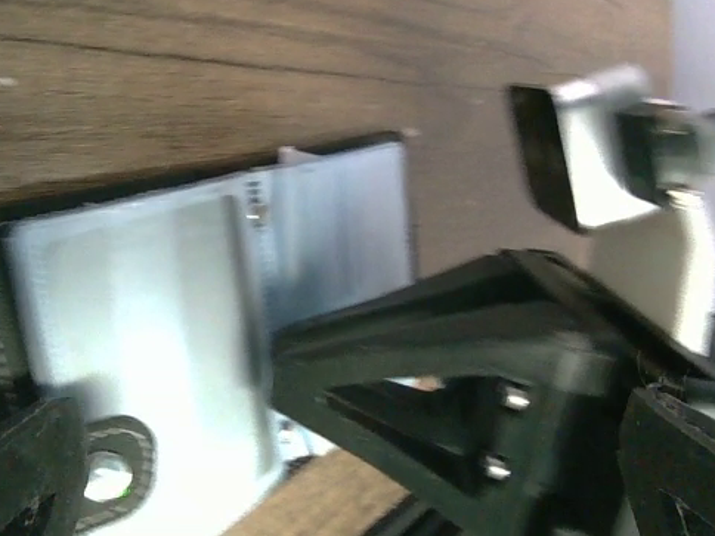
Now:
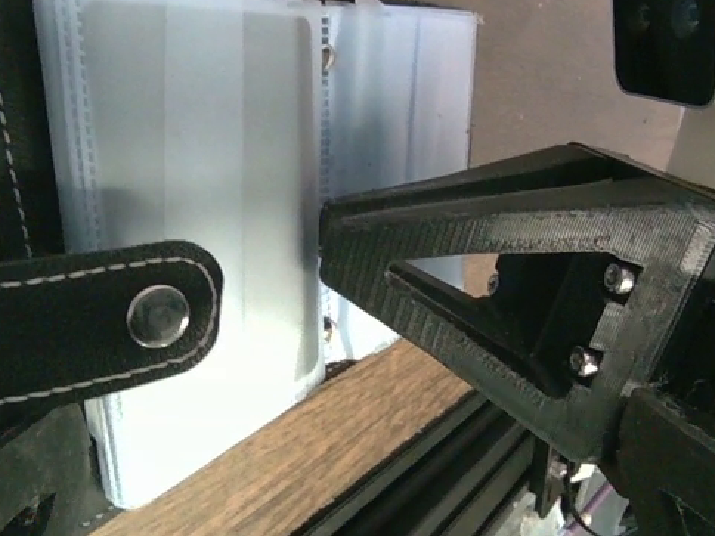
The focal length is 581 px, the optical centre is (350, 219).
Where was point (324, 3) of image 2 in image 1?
[252, 171]
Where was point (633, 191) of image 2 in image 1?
[504, 315]
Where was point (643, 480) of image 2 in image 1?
on the gripper
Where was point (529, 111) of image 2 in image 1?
[480, 196]
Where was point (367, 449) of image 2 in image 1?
[337, 531]
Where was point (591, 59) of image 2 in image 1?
hidden
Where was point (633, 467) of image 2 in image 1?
on the gripper
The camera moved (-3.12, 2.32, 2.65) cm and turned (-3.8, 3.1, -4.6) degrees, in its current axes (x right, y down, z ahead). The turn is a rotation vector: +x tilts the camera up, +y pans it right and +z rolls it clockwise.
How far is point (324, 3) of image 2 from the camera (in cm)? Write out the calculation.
Same point in image 1: (252, 171)
Lens distortion: small
Corrected for the turn = (252, 171) rotated by (3.8, -3.1, 4.6) degrees = (224, 122)
Disparity in y = 122 - 3 = 119 px
Pixels from centre = 122 - 219 = -97 px
Depth = (focal length × move down - pixels from centre × move ahead) / disparity = (581 × 2.32 - (-97) × 2.65) / 119 = (1347.92 - (-257.05)) / 119 = 1604.97 / 119 = 13.5 cm
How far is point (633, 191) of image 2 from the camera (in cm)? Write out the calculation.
Same point in image 1: (504, 315)
Lens distortion: small
Corrected for the turn = (504, 315) rotated by (3.8, -3.1, 4.6) degrees = (463, 285)
Disparity in x = 463 - 633 = -170 px
Pixels from centre = 463 - 350 = 113 px
Depth = (focal length × move right - pixels from centre × move ahead) / disparity = (581 × (-3.12) - 113 × 2.65) / (-170) = (-1812.72 - 299.45) / (-170) = -2112.17 / (-170) = 12.4 cm
